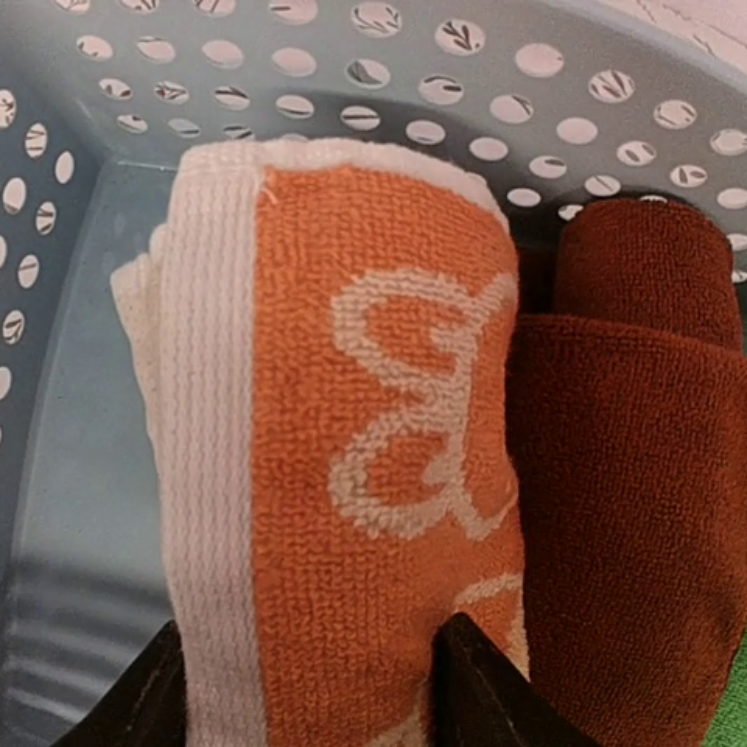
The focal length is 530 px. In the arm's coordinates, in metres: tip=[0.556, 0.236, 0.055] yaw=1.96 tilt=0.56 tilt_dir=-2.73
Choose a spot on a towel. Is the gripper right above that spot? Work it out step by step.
Towel: at (322, 341)
Going straight down, the gripper lands at: (316, 640)
Offset right in the picture ~ 0.003 m
Offset up in the picture ~ 0.052 m
Picture right, in the arm's axes = (cos(yaw), sin(yaw)) = (cos(1.96), sin(1.96)) = (-0.379, 0.925)
Picture up, in the arm's axes = (-sin(yaw), cos(yaw)) = (-0.925, -0.379)
Move = offset right * picture right + offset up * picture up = 0.003 * (-0.379, 0.925) + 0.052 * (-0.925, -0.379) = (-0.049, -0.017) m
New position = tip + move = (0.556, 0.236) + (-0.049, -0.017) = (0.507, 0.219) m
Distance to move = sqrt((-0.049)**2 + (-0.017)**2) = 0.052 m
Lined up (within 0.02 m)? 0.052 >= 0.02, so no
